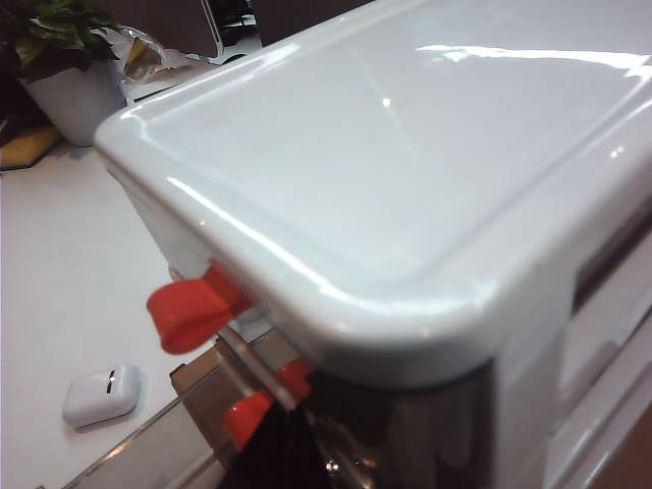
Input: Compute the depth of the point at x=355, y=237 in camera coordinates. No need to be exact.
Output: 77 millimetres
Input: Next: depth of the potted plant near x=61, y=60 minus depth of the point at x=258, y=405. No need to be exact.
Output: 581 millimetres
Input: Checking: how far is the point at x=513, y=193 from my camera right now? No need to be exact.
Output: 78 millimetres
